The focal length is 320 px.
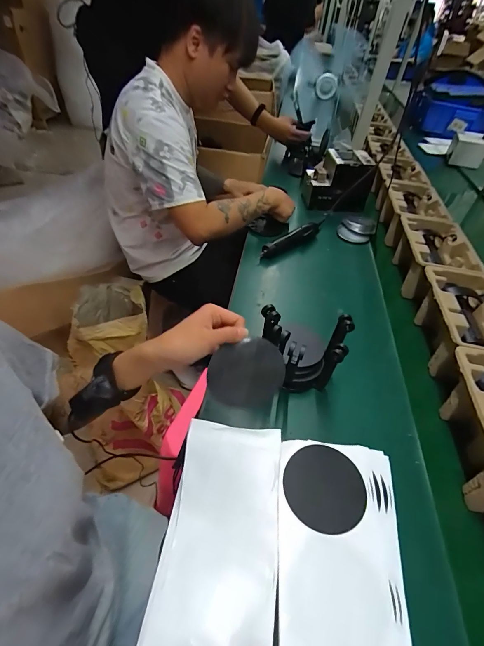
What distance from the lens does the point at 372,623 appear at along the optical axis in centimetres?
29.9

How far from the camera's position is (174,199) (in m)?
0.744

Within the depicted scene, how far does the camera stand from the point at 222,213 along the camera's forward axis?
77.8 cm

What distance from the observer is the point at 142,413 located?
91.9 centimetres

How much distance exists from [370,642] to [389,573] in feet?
0.195

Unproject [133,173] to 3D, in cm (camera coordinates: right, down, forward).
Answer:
(-26.3, -36.2, 77.4)

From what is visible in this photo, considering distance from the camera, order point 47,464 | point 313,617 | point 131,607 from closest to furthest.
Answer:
point 47,464
point 313,617
point 131,607

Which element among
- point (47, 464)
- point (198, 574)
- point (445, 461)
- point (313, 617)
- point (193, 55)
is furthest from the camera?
point (193, 55)

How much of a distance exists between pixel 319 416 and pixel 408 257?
500mm

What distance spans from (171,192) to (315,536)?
2.317 feet

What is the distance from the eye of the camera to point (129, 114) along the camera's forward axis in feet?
2.360

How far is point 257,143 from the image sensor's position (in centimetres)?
128.5

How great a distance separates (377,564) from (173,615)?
0.212 m

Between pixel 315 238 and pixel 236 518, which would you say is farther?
pixel 315 238

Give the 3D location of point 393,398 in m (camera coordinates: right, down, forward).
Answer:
(0.264, 0.131, 0.553)

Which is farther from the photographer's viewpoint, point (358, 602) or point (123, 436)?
point (123, 436)

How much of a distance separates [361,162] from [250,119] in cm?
56.7

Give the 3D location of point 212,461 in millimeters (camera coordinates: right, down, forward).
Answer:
(-35, 161, 369)

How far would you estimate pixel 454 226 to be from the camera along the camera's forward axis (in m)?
0.790

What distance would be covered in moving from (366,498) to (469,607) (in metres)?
0.192

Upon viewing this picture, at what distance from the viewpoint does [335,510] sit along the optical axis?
0.358 metres

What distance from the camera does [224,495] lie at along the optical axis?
1.184 feet

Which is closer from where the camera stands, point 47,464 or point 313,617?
point 47,464
